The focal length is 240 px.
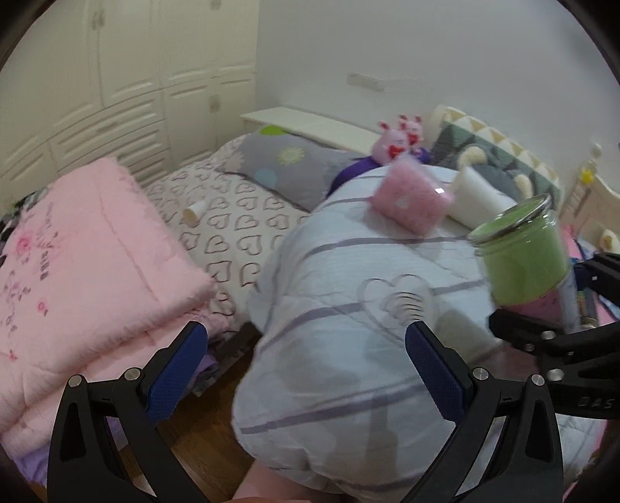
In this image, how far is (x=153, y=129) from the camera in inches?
44.76

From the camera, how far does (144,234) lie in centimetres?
47.5

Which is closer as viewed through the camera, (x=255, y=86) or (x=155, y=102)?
(x=155, y=102)

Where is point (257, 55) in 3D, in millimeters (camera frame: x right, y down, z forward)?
(-358, -1513, 1327)

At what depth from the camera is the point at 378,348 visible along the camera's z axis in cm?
13.8

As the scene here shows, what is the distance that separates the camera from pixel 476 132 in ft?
2.385

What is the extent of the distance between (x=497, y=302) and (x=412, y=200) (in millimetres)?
121

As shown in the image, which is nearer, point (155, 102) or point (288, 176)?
point (288, 176)

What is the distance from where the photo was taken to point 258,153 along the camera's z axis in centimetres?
102.4

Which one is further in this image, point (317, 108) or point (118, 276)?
point (317, 108)

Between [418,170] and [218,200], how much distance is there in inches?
34.44

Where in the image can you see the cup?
(523, 259)

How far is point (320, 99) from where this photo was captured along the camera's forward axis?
1.298 metres

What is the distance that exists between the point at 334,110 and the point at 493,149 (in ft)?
3.171

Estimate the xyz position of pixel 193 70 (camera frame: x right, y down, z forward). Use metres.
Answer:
(-0.725, -1.198, 1.084)

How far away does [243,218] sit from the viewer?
85.9cm

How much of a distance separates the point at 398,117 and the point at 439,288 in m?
1.241

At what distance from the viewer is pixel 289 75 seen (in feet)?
4.281
